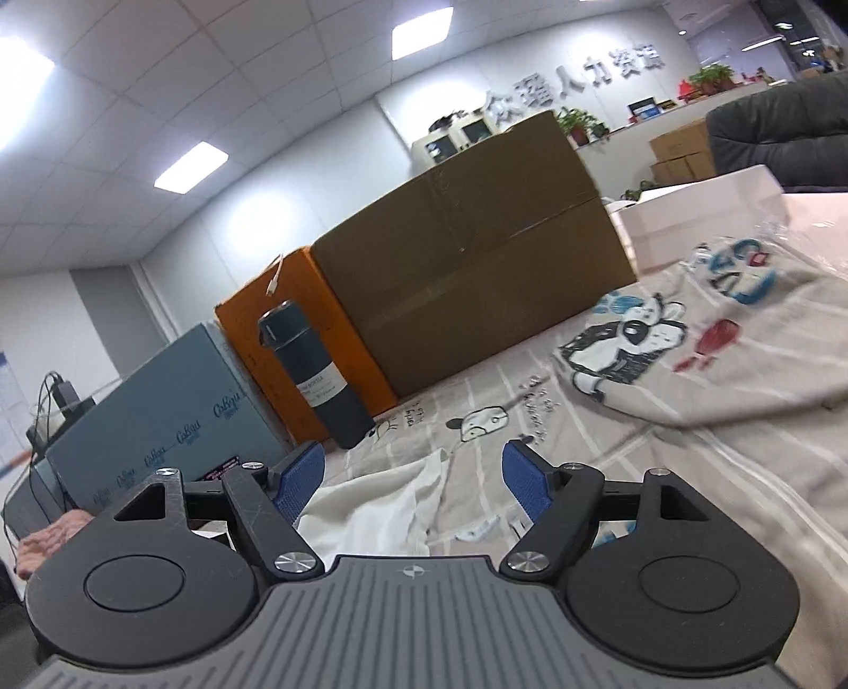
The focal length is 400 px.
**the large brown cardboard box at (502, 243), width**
About 10.9 inches.

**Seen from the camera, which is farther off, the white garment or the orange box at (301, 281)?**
The orange box.

